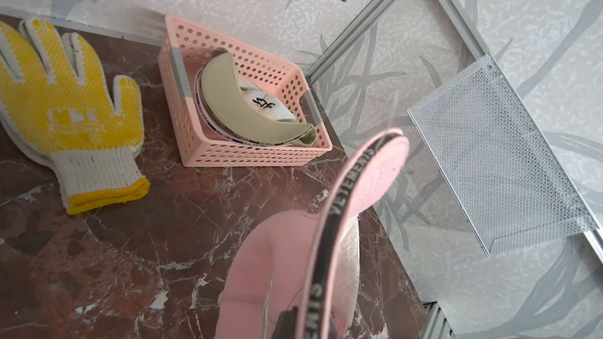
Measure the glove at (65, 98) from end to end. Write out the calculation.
Real span ~ 23.7 cm
Edge pixels: (21, 22), (126, 201)
Span in the image = sqrt((126 - 21)**2 + (201 - 22)**2) = 208 px
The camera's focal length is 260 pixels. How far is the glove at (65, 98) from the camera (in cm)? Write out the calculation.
Distance = focal length * real span / span in the image = 260 * 23.7 / 208 = 29.6 cm
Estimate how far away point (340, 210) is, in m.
0.067
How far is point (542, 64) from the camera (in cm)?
54.6
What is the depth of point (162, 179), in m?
0.361
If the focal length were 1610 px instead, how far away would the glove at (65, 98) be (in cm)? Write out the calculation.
Distance = focal length * real span / span in the image = 1610 * 23.7 / 208 = 183.4 cm
